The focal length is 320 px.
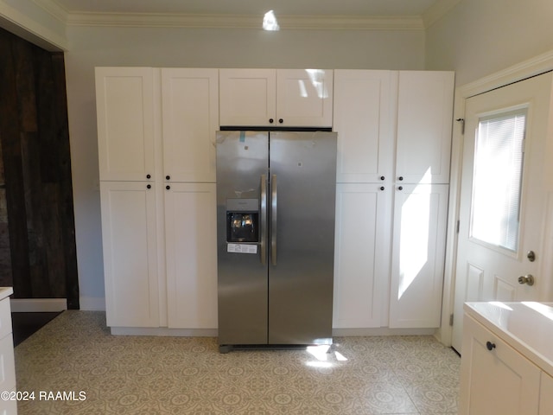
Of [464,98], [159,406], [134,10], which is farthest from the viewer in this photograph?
[134,10]

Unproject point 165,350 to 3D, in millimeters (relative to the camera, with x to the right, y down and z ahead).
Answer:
(-874, 1126, 2504)

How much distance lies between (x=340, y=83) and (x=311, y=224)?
1.10 meters

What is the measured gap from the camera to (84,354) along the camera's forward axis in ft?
8.02

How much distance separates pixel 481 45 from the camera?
216cm

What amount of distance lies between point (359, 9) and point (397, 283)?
2.34 meters

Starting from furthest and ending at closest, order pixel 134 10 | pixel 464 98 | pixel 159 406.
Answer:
pixel 134 10
pixel 464 98
pixel 159 406

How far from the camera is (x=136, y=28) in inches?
114

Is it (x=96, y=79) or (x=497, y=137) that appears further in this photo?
(x=96, y=79)

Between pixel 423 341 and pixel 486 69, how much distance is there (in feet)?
6.88

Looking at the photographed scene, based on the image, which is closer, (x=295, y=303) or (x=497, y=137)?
(x=497, y=137)

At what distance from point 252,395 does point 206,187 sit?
4.91 feet

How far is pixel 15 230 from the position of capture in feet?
9.95

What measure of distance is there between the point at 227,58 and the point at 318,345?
103 inches

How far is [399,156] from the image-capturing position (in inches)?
98.2

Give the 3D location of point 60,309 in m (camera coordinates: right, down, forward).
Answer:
(-2.14, 1.01, 3.16)

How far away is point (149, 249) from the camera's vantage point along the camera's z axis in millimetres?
2572

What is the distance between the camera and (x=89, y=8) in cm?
274

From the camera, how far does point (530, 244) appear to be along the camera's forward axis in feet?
5.74

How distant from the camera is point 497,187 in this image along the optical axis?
203 centimetres

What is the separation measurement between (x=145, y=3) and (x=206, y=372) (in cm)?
293

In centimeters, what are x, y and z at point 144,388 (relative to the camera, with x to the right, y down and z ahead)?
(-86, 118, 207)

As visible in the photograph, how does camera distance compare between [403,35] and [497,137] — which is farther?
[403,35]
